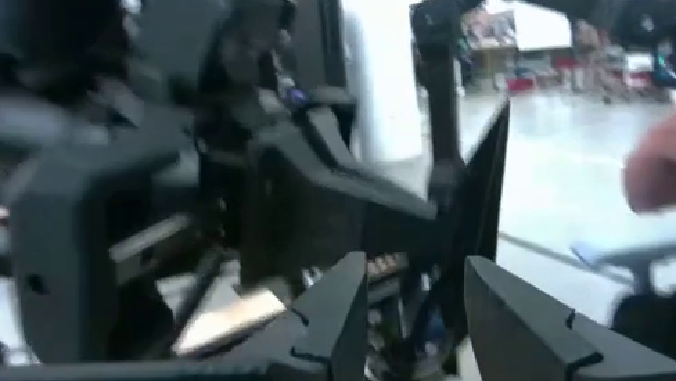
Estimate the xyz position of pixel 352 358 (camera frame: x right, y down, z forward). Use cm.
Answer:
(0.3, 3.1, 8.2)

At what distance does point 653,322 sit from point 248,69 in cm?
76.3

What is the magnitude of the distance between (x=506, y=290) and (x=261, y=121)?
0.132m

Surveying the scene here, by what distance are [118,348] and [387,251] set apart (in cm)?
9.5

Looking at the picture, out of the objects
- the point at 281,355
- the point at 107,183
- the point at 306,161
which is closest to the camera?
the point at 281,355

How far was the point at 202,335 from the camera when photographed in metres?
0.574

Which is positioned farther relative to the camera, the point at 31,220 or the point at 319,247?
the point at 319,247

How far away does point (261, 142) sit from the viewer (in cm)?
16.4

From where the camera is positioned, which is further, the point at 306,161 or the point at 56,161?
the point at 306,161

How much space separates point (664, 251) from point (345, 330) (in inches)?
33.66

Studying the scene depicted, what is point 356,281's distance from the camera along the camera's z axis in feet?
0.284

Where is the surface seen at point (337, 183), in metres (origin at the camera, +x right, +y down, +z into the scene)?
(0.000, -0.003, 0.169)

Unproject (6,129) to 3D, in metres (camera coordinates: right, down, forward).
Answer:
(-0.140, -0.026, 0.202)

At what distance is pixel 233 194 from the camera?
0.169 metres

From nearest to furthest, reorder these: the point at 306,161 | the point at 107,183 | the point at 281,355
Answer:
the point at 281,355, the point at 107,183, the point at 306,161

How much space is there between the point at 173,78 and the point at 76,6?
46 millimetres

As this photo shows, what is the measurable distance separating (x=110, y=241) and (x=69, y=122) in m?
0.096

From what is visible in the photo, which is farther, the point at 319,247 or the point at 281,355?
the point at 319,247

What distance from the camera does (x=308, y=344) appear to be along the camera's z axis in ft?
0.208

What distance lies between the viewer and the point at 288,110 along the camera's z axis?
20.9cm

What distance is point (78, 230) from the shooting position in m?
0.117

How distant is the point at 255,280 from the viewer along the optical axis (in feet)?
0.571

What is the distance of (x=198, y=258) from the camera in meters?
0.153
